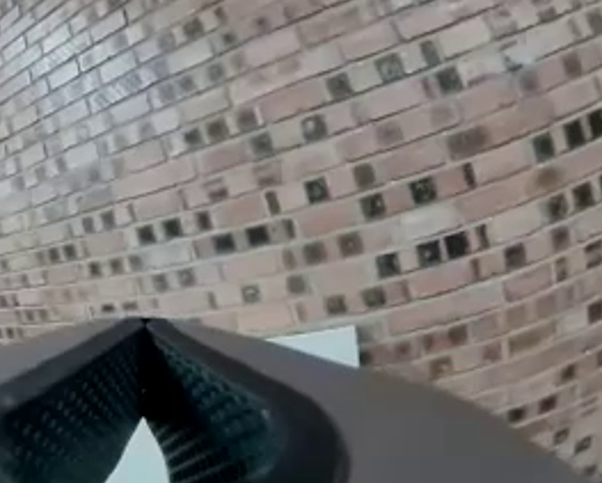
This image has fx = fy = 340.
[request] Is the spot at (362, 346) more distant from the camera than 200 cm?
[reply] No.
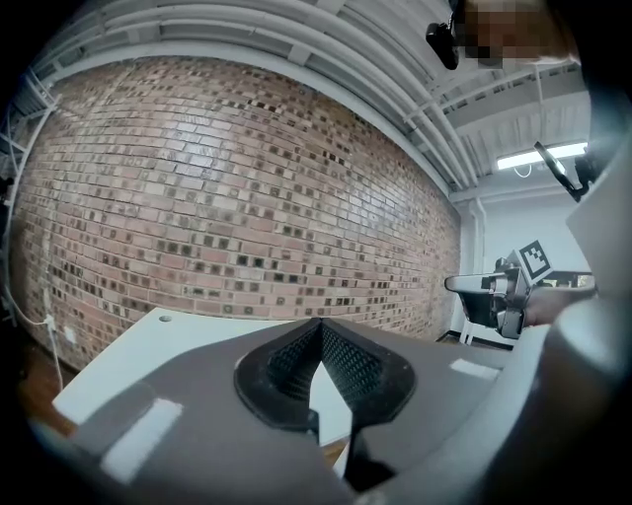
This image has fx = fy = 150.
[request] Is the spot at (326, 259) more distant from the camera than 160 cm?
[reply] No.
